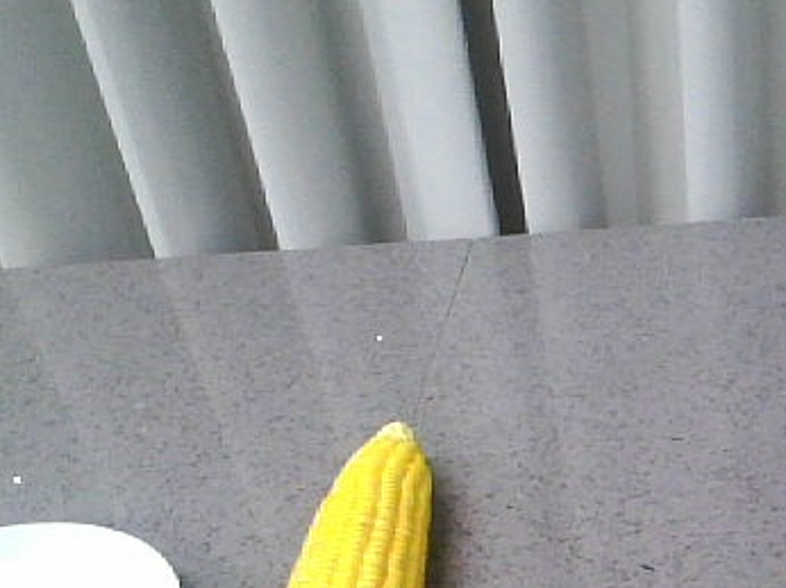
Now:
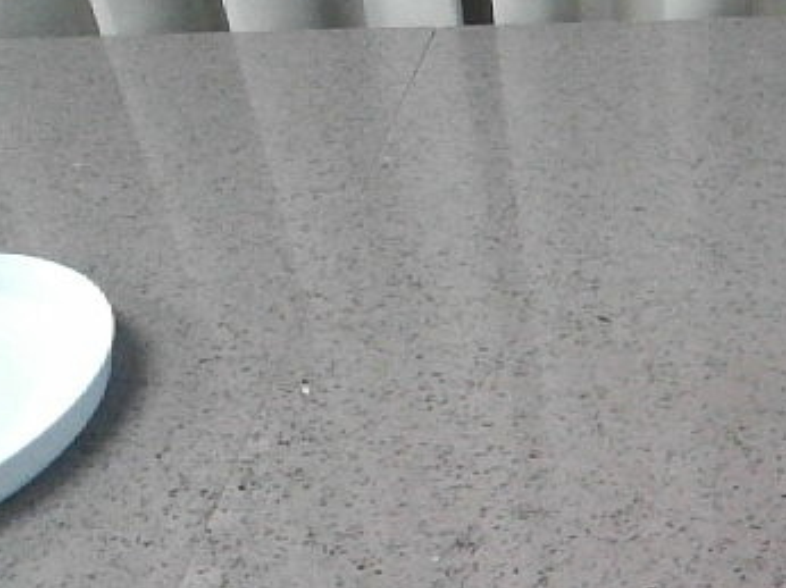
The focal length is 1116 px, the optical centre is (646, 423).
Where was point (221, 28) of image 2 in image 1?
[270, 245]
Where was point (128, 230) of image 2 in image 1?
[190, 480]
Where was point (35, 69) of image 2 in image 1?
[95, 298]
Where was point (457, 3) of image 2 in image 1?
[492, 213]
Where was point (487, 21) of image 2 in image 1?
[520, 228]
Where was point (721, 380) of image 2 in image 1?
out of view
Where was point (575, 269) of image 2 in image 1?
[617, 510]
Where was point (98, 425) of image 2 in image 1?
out of view
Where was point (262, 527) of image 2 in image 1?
out of view
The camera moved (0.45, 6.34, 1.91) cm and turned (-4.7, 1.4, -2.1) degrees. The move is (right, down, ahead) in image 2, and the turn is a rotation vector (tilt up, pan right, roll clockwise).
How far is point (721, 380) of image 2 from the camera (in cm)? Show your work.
In image 1: out of view, so can't triangulate
Depth ≈ 41.3 cm
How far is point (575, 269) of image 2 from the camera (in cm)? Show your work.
In image 1: (617, 510)
Lens distortion: small
With the camera's turn undone = (617, 510) rotated by (4.7, -1.4, 2.1) degrees = (588, 417)
Shift in y = 417 − 269 = 148 px
Pixels from centre = 417 − 423 = -6 px
Depth = (focal length × move down − pixels from centre × move ahead) ÷ shift = (1116 × 6.34 − (-6) × 1.91) ÷ 148 = (7075.44 − (-11.46)) ÷ 148 = 7086.9 ÷ 148 = 47.9 cm
